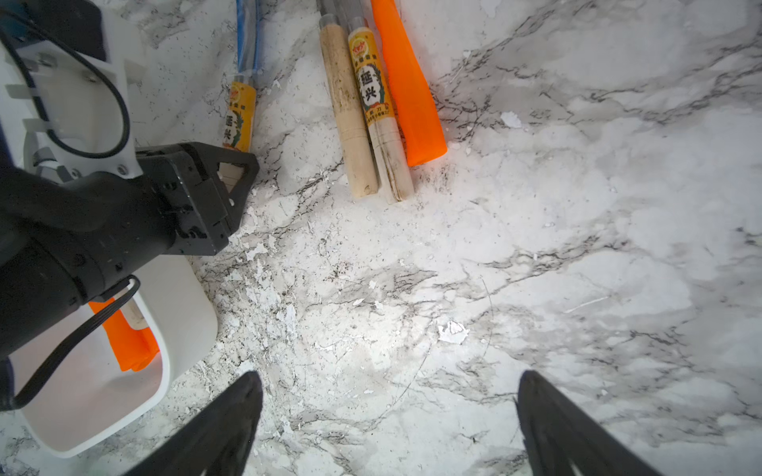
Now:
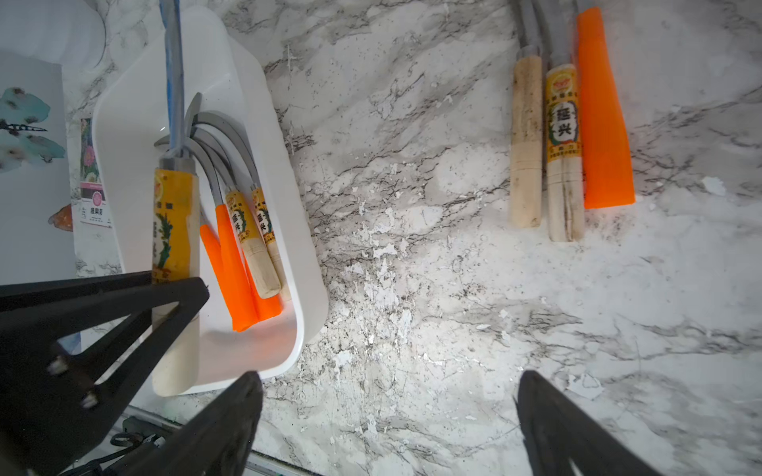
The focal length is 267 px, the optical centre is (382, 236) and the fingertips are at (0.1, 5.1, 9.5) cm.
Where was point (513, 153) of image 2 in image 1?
[338, 126]
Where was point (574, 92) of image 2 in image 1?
[371, 54]
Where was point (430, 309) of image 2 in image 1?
[309, 298]
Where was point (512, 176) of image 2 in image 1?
[343, 149]
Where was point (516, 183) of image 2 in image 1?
[345, 155]
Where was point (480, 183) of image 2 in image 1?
[323, 162]
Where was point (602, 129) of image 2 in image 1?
[406, 86]
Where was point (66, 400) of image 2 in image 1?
out of view
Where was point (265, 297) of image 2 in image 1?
[138, 330]
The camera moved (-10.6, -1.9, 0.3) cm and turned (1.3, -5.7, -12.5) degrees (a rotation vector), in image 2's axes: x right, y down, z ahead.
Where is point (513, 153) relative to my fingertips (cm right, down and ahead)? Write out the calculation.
In image 1: (338, 126)
Lens distortion: small
Without the rotation = (338, 126) rotated by (-1.3, 5.7, 12.5) degrees = (389, 130)
Parallax in x = 389 - 513 = -124 px
Pixels from centre = 389 - 382 = 7 px
Depth = (focal length * move right - pixels from centre * move ahead) / parallax = (267 * (-10.6) - 7 * 0.3) / (-124) = (-2830.2 - 2.1) / (-124) = -2832.3 / (-124) = 22.8 cm
Right of the camera: about 11.2 cm
Down from the camera: about -6.6 cm
Offset = (right, down, depth) - fingertips = (11.2, -6.6, 22.8) - (0.1, 5.1, 9.5) = (11.1, -11.7, 13.3) cm
Between the fingers? no
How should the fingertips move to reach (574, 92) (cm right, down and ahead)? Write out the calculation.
In image 1: (371, 54)
Lens distortion: small
Without the rotation = (371, 54) rotated by (-1.3, 5.7, 12.5) degrees = (436, 66)
Parallax in x = 436 - 574 = -138 px
Pixels from centre = 436 - 382 = 54 px
Depth = (focal length * move right - pixels from centre * move ahead) / parallax = (267 * (-10.6) - 54 * 0.3) / (-138) = (-2830.2 - 16.2) / (-138) = -2846.4 / (-138) = 20.6 cm
Right of the camera: about 14.8 cm
Down from the camera: about -10.3 cm
Offset = (right, down, depth) - fingertips = (14.8, -10.3, 20.6) - (0.1, 5.1, 9.5) = (14.7, -15.4, 11.1) cm
Between the fingers? no
